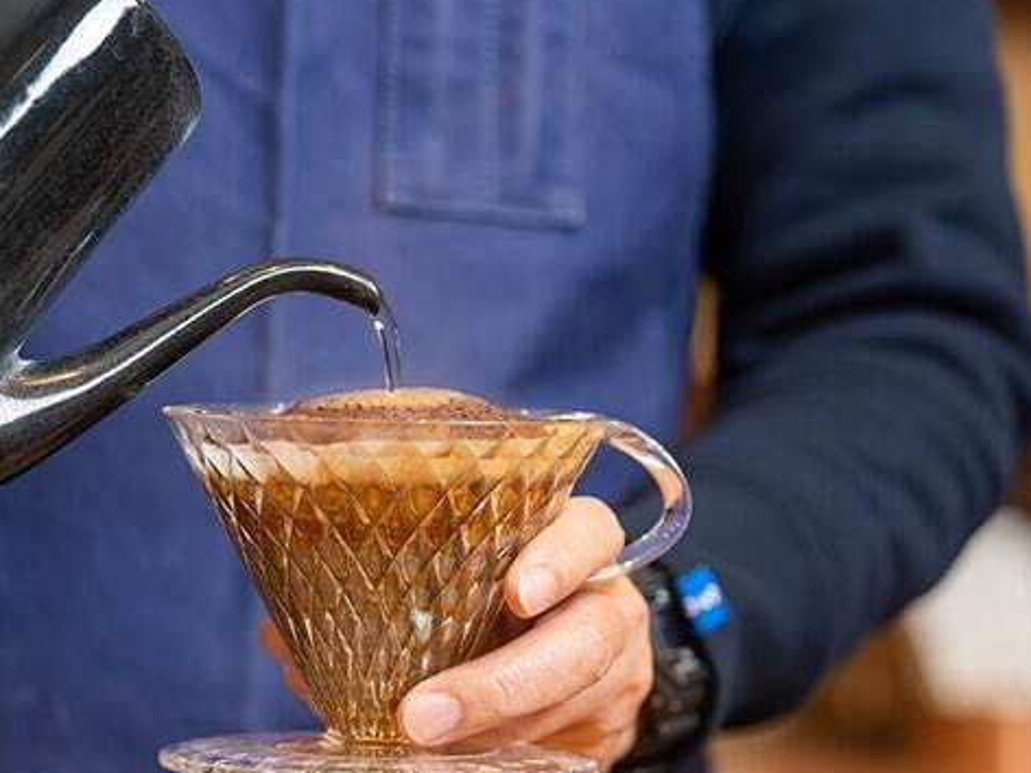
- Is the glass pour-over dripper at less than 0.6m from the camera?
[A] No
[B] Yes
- A
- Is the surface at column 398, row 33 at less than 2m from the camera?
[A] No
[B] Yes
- B
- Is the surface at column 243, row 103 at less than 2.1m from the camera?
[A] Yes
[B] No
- A
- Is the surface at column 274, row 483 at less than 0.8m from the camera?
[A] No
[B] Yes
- A
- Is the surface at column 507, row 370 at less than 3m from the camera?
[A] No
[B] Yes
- B
